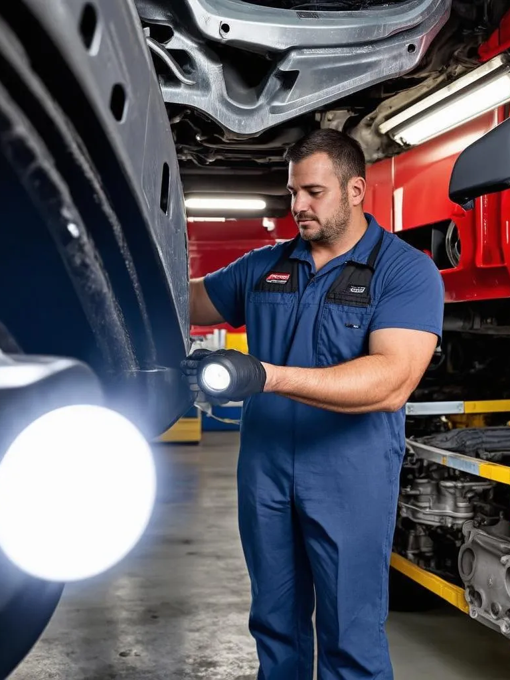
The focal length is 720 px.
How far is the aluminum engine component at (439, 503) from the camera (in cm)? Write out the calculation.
Edges: (400, 490), (479, 504)
True span ~ 29.3 cm
Apparent span = sqrt((479 - 400)**2 + (504 - 490)**2) = 80 px
Distance from the camera = focal length * true span / apparent span = 720 * 29.3 / 80 = 263.7 cm
